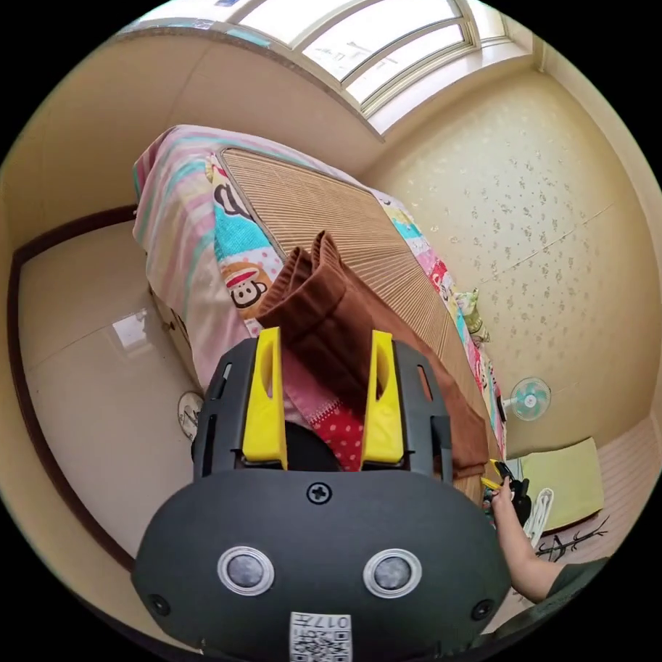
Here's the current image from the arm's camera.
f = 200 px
Tell me the distance from the camera to the surface at x=187, y=426. In cm, please.
Answer:
68.7 cm
Estimate how far from the lens the surface at x=238, y=281 is. In cm, please.
Answer:
28.5 cm
What depth does the camera see the surface at x=410, y=222 at? In cm, please.
Answer:
148.1 cm
Quick one: depth of the surface at x=378, y=251? In cm, please.
Answer:
72.5 cm
Looking at this photo, what's the depth of the surface at x=201, y=201? In cm, please.
Answer:
28.0 cm
